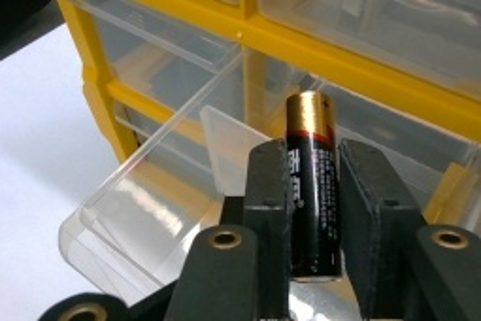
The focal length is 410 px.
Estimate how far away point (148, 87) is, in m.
0.269
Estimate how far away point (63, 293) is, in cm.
31.5
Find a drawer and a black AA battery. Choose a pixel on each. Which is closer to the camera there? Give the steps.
Drawer: at (461, 0), depth ≈ 13.2 cm
Black AA battery: at (308, 106), depth ≈ 9.5 cm
Compare the depths: 9.5 < 13.2
Closer to the camera: black AA battery
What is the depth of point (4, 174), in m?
0.383
